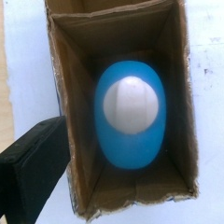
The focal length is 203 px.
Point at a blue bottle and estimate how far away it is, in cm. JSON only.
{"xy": [131, 114], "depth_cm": 11.3}
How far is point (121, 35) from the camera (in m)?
0.199
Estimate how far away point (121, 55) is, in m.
0.291
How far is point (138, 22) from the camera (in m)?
0.172
